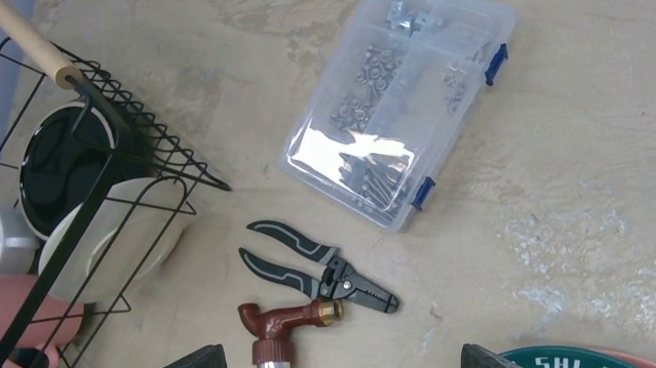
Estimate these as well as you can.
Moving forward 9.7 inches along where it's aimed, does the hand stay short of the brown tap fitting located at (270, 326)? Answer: nope
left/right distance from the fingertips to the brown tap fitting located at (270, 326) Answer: 6.7 centimetres to the left
